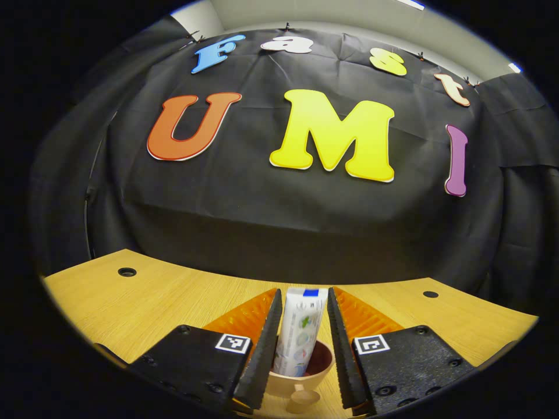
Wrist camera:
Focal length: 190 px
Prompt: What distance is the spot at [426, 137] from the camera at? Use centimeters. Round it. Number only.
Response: 42

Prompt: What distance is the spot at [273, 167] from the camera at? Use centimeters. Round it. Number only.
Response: 44

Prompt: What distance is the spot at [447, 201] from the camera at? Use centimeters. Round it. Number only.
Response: 42

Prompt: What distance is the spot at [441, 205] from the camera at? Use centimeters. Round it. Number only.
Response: 42

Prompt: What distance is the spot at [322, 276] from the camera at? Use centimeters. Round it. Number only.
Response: 44

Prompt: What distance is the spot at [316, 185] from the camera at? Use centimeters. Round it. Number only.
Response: 43

